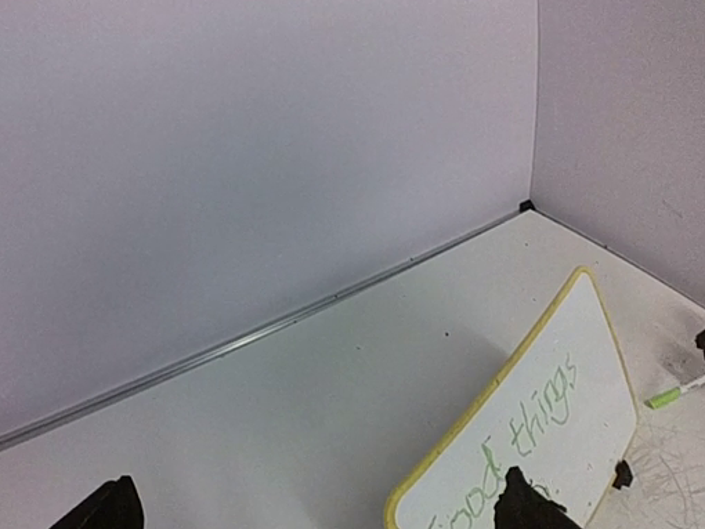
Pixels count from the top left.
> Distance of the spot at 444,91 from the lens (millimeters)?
690mm
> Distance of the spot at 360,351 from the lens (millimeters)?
622mm
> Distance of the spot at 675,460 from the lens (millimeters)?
415mm
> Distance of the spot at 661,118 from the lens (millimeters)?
599mm
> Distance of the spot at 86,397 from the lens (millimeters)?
598mm
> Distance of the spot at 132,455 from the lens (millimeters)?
503mm
